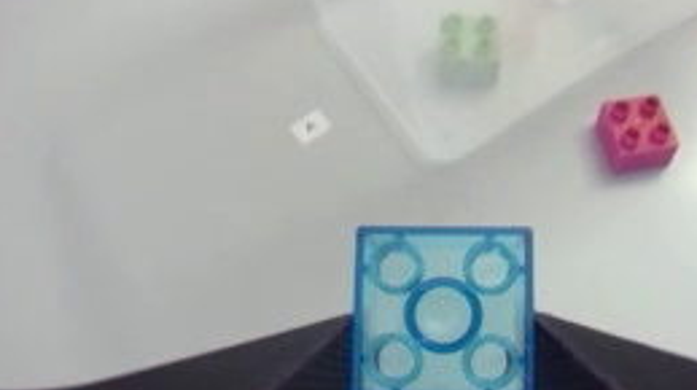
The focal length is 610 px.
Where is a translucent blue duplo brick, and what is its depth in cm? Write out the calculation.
Location: (442, 318)
Opposite edges: (353, 316), (534, 316)
Apparent size = 534 - 353 = 181 px
Real size ≈ 3.1 cm
Distance = focal length × real size / apparent size = 610 × 3.1 / 181 = 10.4 cm
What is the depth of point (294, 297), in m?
0.27
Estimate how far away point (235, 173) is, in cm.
30.8
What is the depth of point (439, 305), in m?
0.10
